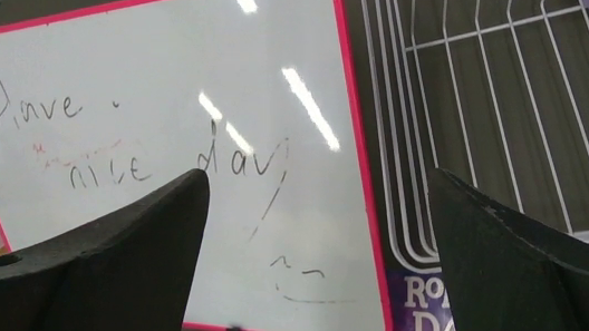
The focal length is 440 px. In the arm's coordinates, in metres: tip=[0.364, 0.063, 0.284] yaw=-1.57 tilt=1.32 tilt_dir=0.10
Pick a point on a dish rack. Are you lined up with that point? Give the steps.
Dish rack: at (474, 127)
Going straight down, the gripper lands at: (423, 255)
Error right in the picture ≈ 0.050 m
Error up in the picture ≈ 0.113 m
Picture right, in the arm's axes = (cos(yaw), sin(yaw)) = (cos(-1.57), sin(-1.57)) = (0.001, -1.000)
Picture up, in the arm's axes = (-sin(yaw), cos(yaw)) = (1.000, 0.001)
Move = error right × picture right + error up × picture up = 0.050 × (0.001, -1.000) + 0.113 × (1.000, 0.001) = (0.113, -0.050) m
Target = tip + move = (0.364, 0.063) + (0.113, -0.050) = (0.477, 0.013) m
Distance to move = √(0.113² + (-0.050)²) = 0.124 m
Lined up (within 0.02 m)? 0.124 ≥ 0.02, so no
